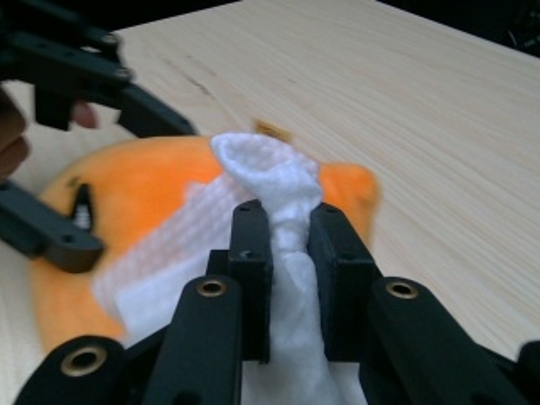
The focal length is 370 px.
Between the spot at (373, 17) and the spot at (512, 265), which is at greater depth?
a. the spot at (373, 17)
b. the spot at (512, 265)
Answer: a. the spot at (373, 17)
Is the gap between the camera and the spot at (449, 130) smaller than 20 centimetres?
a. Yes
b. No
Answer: b. No
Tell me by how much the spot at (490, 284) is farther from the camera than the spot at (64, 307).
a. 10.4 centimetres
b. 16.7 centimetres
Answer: a. 10.4 centimetres
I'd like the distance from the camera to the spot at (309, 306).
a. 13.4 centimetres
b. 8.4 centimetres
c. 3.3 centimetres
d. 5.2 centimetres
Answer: b. 8.4 centimetres
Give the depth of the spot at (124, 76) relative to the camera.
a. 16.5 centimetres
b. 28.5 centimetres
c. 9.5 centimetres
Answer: a. 16.5 centimetres
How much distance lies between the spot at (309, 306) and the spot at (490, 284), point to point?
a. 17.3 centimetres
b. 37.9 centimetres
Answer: a. 17.3 centimetres
